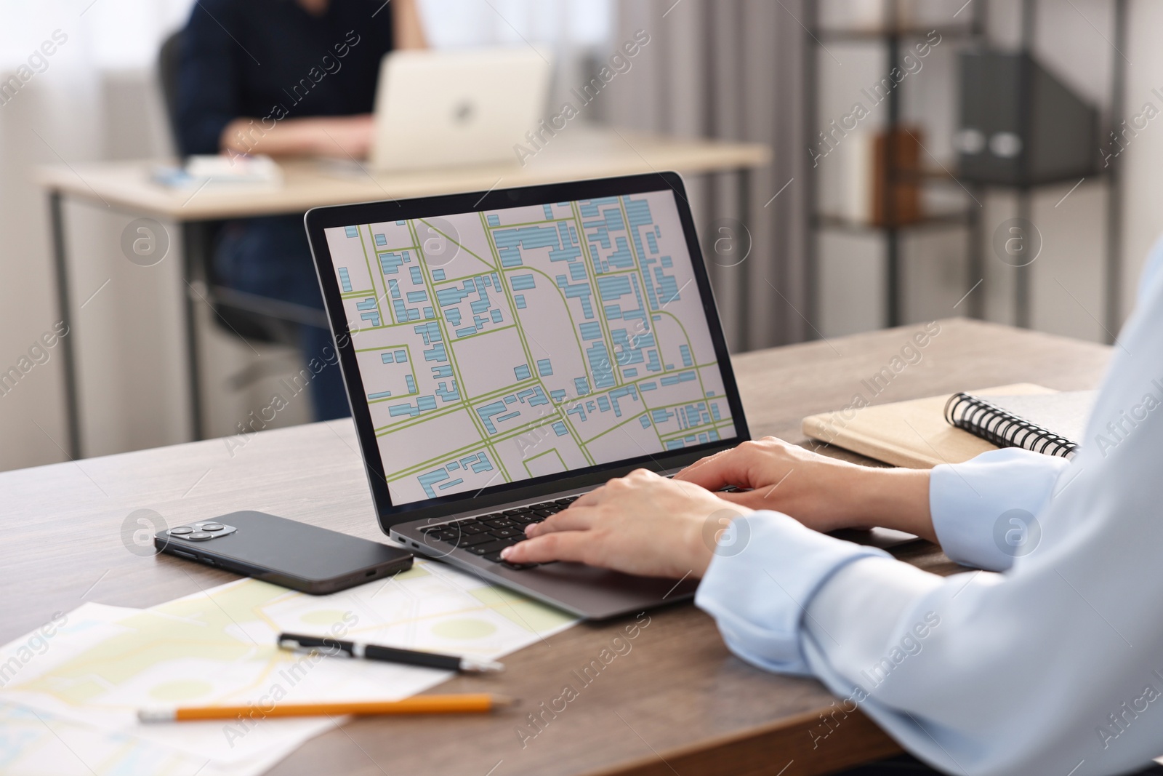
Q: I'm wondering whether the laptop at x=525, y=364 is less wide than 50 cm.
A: Yes
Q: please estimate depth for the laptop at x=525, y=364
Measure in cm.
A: I'd say 123.5 cm.
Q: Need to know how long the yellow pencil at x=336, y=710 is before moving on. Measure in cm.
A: around 19.0 cm
